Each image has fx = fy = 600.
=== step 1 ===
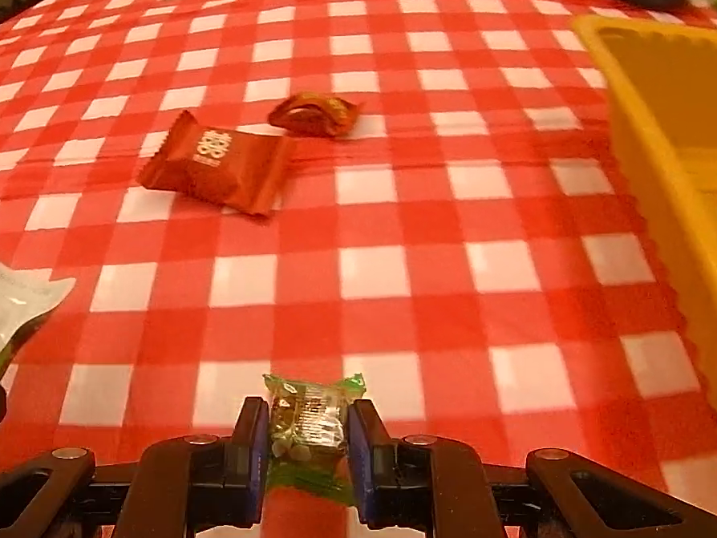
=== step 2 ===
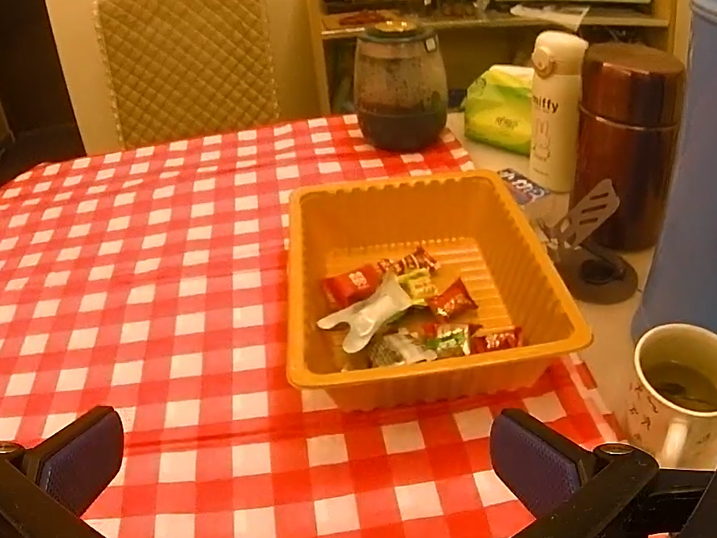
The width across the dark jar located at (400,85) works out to 5 in.
